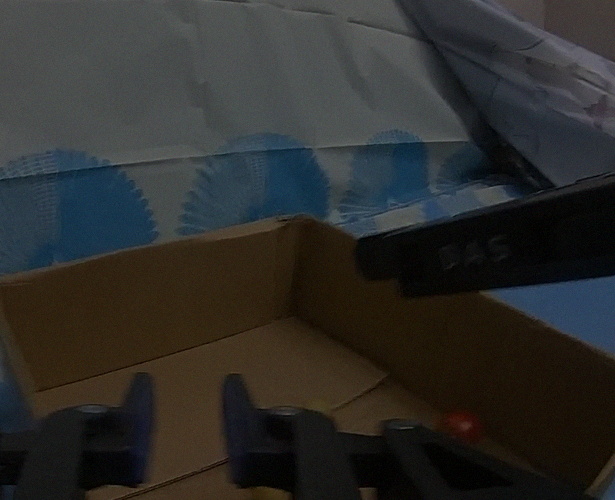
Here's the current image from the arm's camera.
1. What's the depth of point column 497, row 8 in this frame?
93.9 centimetres
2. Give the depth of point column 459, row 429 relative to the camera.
33.8 centimetres
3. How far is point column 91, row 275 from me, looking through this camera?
36.7 centimetres
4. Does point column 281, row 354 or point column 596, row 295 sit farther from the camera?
point column 596, row 295
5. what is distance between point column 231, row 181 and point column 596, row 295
53.4 centimetres
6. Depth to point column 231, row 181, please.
71.6 centimetres
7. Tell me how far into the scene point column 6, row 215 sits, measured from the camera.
50.6 centimetres
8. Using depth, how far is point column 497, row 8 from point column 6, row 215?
94.7 centimetres
